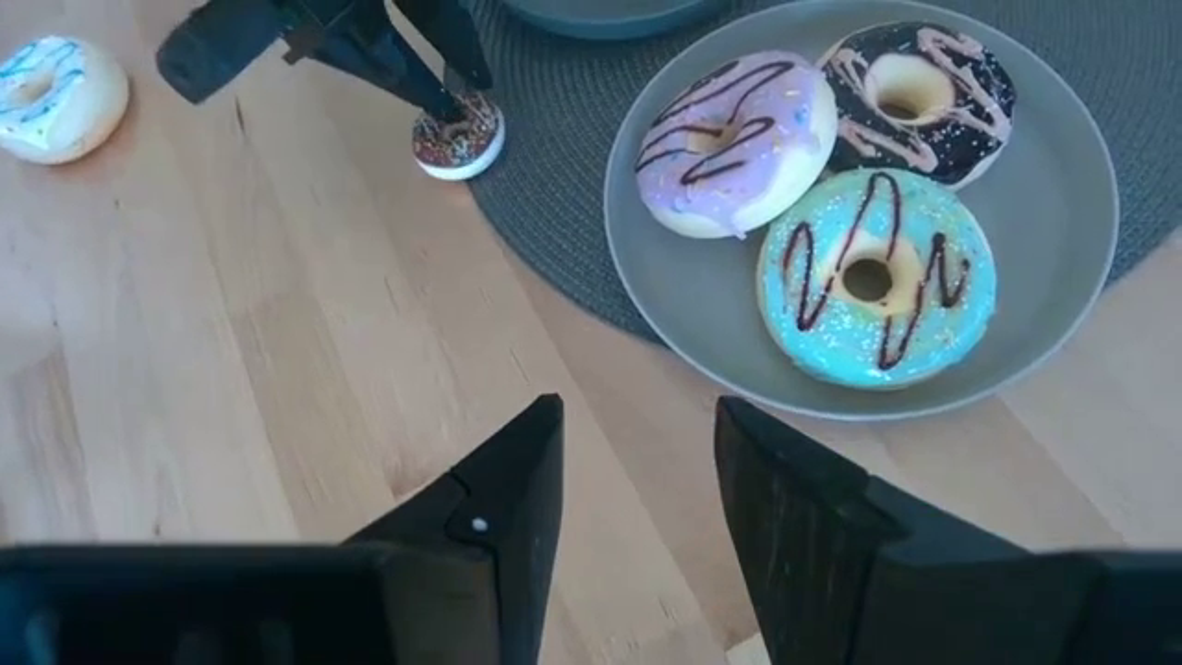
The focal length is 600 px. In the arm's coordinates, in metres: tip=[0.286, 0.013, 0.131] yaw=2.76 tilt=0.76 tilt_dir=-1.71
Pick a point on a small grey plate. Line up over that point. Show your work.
Small grey plate: at (1072, 242)
Going straight down, the gripper lands at: (696, 508)
Error right in the image ≈ 0.150 m
Error up in the image ≈ 0.094 m
Image right, in the arm's axes = (cos(yaw), sin(yaw)) = (cos(2.76), sin(2.76)) = (-0.928, 0.372)
Image up, in the arm's axes = (-sin(yaw), cos(yaw)) = (-0.372, -0.928)
Move = error right × image right + error up × image up = 0.150 × (-0.928, 0.372) + 0.094 × (-0.372, -0.928) = (-0.174, -0.031) m
New position = tip + move = (0.286, 0.013) + (-0.174, -0.031) = (0.112, -0.018) m
Distance to move = √((-0.174)² + (-0.031)²) = 0.177 m
Lined up to begin with (within 0.02 m)? 0.177 ≥ 0.02, so no
